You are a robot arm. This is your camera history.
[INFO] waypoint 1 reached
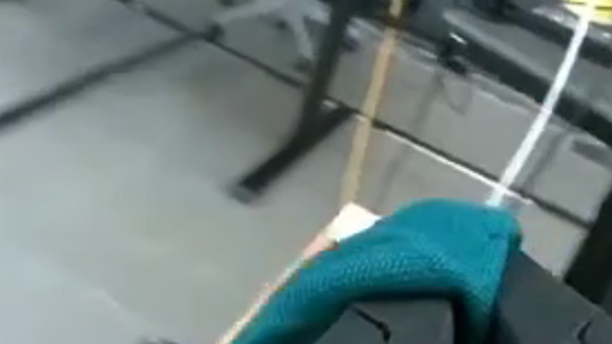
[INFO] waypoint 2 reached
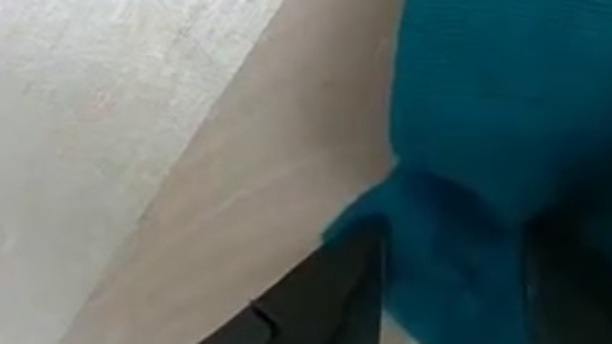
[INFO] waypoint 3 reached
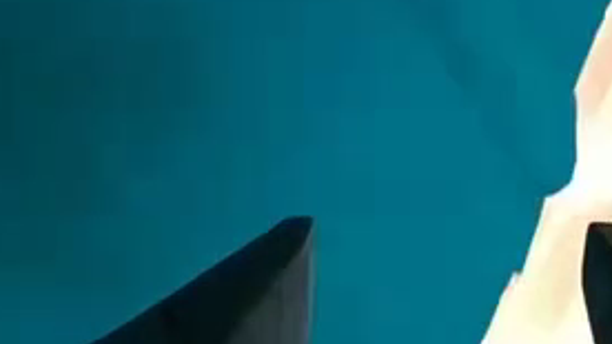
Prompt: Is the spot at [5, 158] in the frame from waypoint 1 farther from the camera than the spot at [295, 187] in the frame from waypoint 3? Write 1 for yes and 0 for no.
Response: 1

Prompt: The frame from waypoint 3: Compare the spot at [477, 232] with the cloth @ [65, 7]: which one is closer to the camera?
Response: cloth @ [65, 7]

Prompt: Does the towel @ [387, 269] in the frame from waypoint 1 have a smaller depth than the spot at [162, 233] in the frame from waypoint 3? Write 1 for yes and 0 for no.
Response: 1

